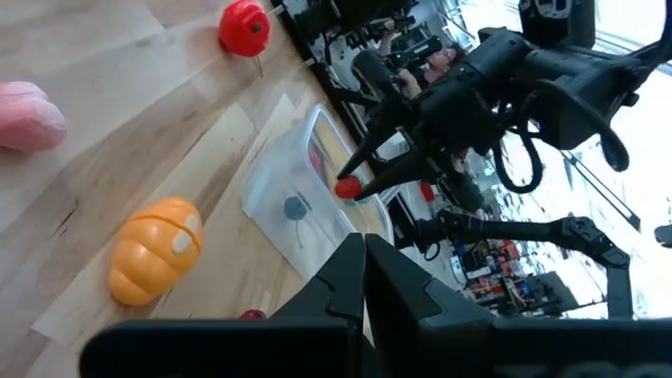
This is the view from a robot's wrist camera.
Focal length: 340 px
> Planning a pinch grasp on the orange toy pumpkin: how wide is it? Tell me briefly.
The width across the orange toy pumpkin works out to 4.3 centimeters.
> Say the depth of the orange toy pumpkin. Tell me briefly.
Measured from the camera, the orange toy pumpkin is 18.3 centimeters away.
